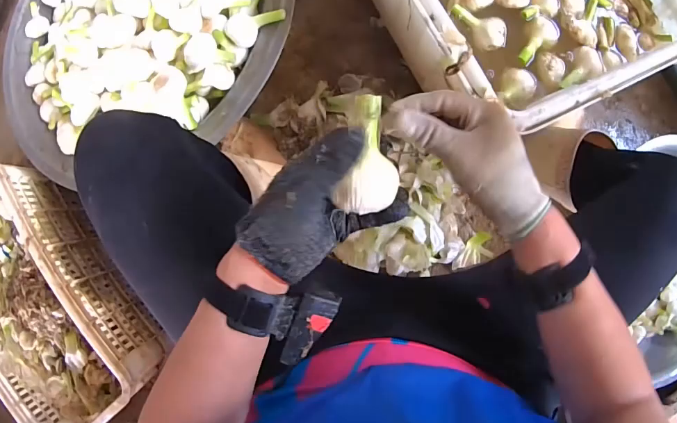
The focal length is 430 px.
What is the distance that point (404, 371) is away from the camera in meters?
0.325

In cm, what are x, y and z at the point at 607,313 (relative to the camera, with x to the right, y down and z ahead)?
(21.6, 8.6, 28.9)

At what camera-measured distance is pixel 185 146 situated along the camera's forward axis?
1.548 feet

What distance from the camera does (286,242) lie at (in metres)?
0.309

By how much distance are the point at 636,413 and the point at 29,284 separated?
932mm

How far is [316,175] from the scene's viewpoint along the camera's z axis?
0.980 feet

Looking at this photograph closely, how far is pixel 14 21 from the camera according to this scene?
2.237 ft

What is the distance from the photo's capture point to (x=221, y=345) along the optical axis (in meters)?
0.307

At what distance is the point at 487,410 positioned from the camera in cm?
27.1

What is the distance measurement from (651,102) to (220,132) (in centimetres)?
100.8

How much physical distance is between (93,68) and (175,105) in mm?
232

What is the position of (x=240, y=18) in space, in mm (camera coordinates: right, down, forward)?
(-171, -324, 657)

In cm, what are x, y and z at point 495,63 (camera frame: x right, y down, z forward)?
(23.3, -22.1, 57.8)

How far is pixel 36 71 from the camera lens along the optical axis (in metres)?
0.695

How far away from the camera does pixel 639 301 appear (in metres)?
0.412
